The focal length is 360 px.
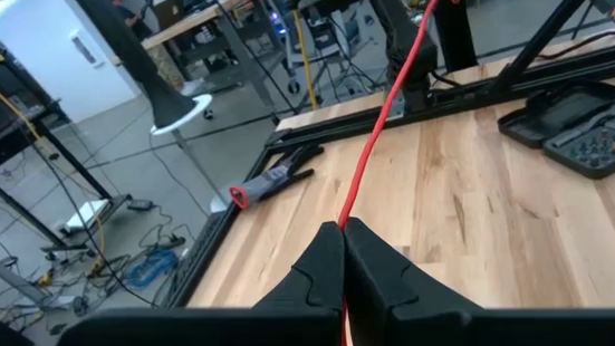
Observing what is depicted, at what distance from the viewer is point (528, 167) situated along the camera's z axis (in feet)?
1.707

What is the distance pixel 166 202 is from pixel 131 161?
1658mm

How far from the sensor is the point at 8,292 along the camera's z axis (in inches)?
102.56

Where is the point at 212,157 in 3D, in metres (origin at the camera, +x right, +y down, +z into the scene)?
(-0.872, -0.138, 3.323)

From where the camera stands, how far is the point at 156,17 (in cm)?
335.6

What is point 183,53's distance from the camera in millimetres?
3938

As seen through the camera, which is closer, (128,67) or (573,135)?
(573,135)

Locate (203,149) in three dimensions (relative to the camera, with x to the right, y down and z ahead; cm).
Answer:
(-103.8, -23.9, 361.2)

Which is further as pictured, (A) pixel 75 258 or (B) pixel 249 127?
(B) pixel 249 127

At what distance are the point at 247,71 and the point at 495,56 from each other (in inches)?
74.14

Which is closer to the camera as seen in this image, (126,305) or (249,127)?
(126,305)

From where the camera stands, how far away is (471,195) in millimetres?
526

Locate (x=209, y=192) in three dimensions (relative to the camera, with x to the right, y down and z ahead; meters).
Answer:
(-0.757, 0.151, 2.782)

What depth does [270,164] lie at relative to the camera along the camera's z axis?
34.26 inches

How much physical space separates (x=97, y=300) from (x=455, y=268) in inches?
96.85

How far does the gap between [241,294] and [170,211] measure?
8.065 ft

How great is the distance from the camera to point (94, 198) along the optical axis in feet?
11.015

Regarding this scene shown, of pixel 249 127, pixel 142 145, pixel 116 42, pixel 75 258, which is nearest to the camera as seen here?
pixel 116 42

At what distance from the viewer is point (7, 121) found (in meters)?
2.416

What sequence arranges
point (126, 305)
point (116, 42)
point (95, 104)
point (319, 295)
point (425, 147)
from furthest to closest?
point (95, 104)
point (126, 305)
point (116, 42)
point (425, 147)
point (319, 295)

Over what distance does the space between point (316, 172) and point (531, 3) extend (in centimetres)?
320.1

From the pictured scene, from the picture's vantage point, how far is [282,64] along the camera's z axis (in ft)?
12.106

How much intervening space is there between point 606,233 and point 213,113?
4.347m
